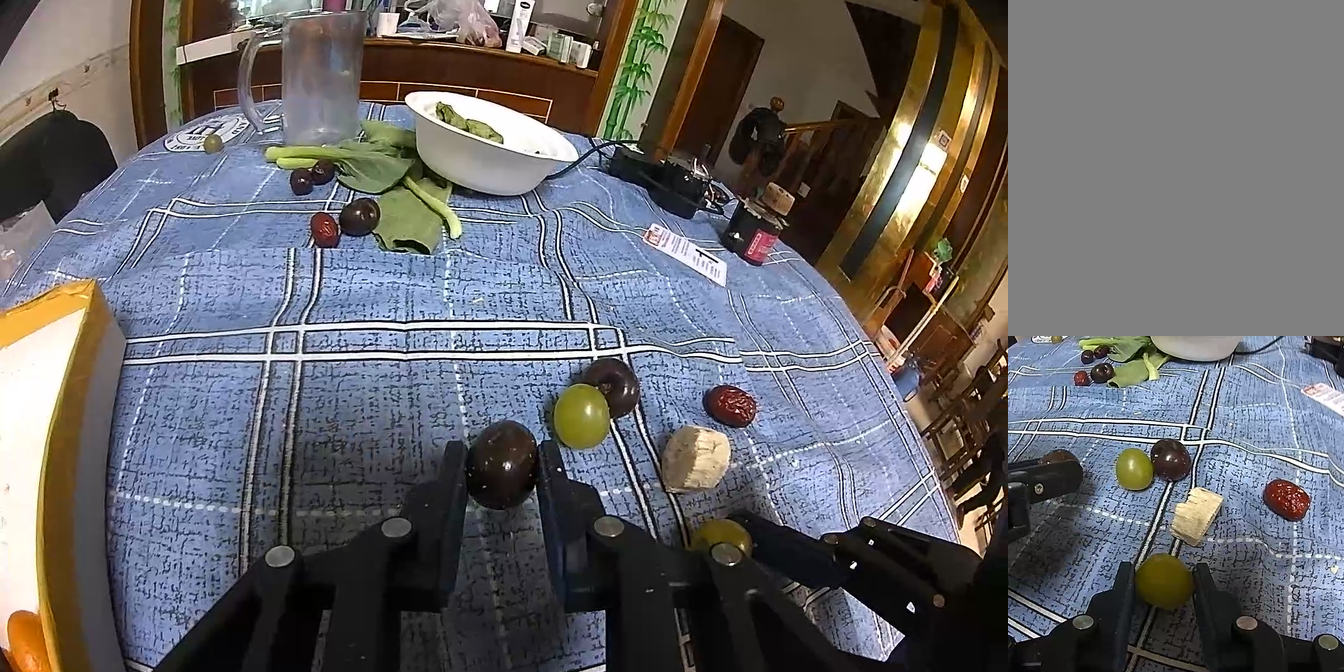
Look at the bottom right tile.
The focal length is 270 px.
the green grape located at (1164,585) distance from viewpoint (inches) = 4
